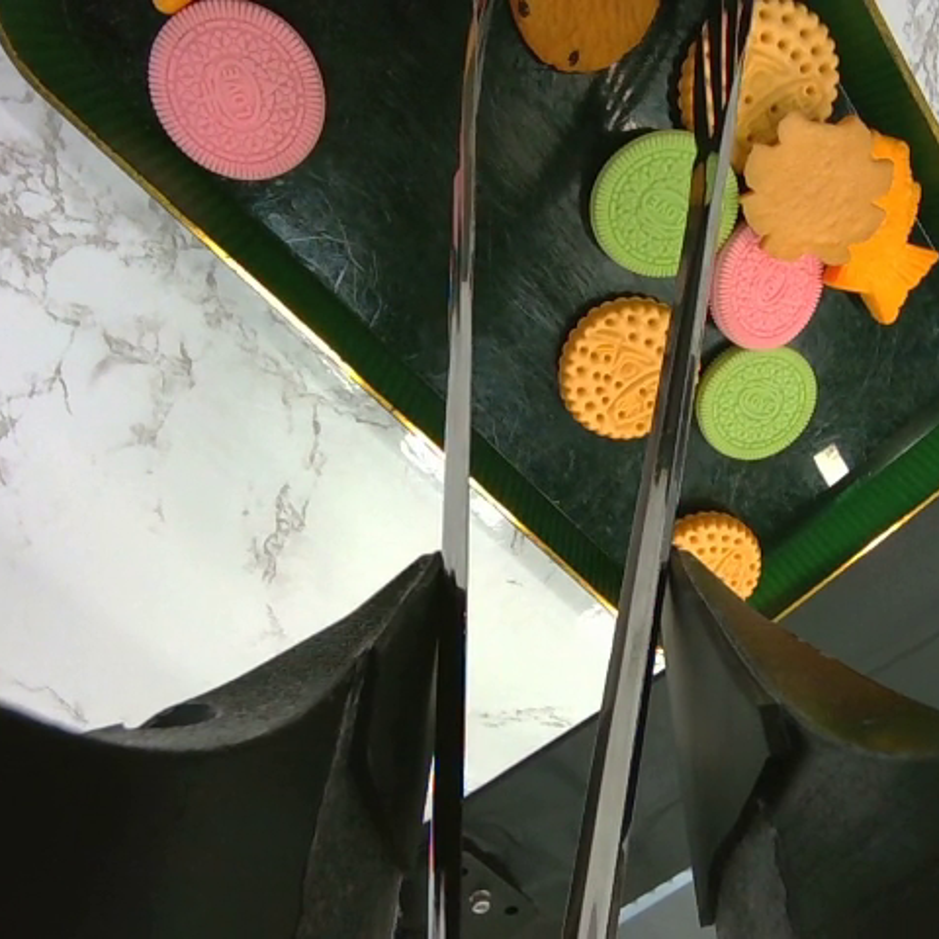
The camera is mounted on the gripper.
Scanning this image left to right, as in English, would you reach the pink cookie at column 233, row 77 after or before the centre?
before
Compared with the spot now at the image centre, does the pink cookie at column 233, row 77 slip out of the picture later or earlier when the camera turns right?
earlier
